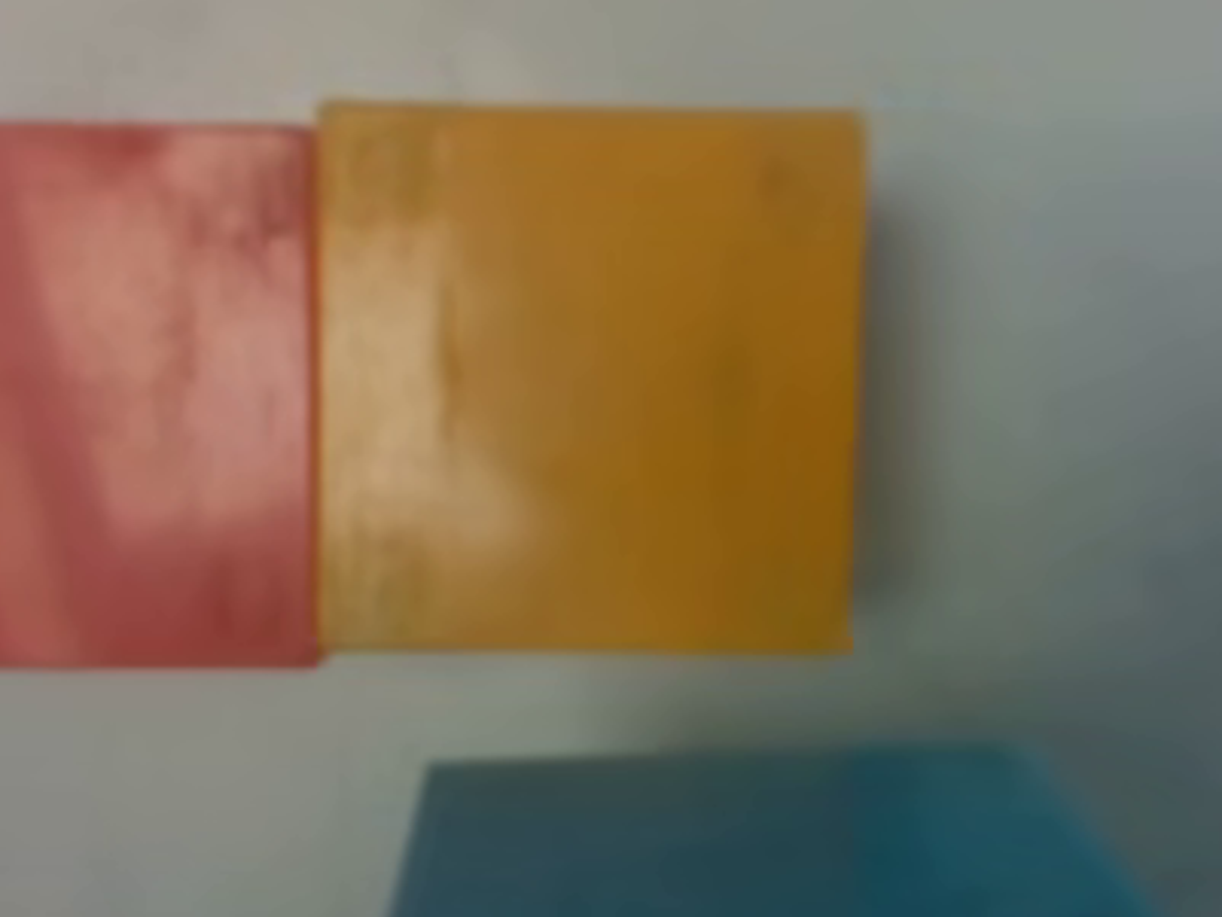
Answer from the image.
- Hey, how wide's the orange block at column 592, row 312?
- roughly 41 mm
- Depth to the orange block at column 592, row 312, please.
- roughly 141 mm
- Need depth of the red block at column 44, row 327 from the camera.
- roughly 143 mm
